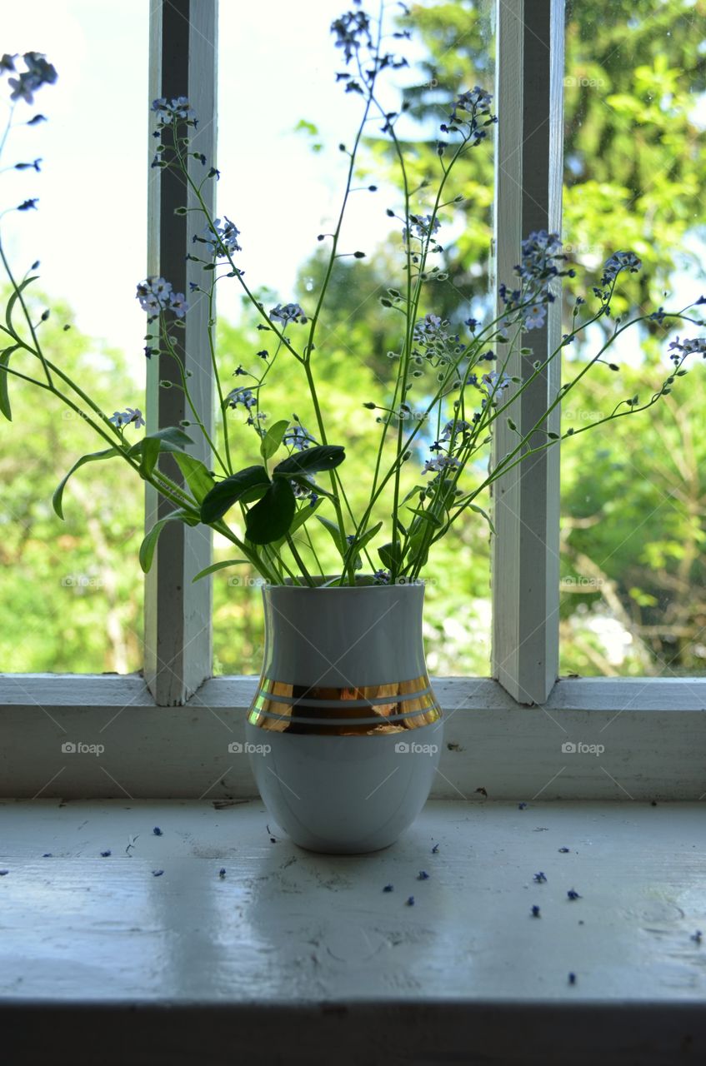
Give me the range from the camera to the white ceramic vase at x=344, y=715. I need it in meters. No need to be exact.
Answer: Around 0.63 m.
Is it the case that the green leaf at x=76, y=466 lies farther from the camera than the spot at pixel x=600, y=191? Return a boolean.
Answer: False
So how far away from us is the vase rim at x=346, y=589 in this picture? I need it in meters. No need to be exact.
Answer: Around 0.64 m.
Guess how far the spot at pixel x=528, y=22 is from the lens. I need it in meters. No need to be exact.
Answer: Around 0.77 m.
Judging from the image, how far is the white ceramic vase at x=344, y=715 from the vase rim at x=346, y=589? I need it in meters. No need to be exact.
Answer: Around 0.06 m.
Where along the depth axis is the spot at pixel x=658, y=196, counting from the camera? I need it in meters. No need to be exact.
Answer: Around 0.81 m.
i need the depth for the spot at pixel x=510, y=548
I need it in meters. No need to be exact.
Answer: Around 0.78 m.
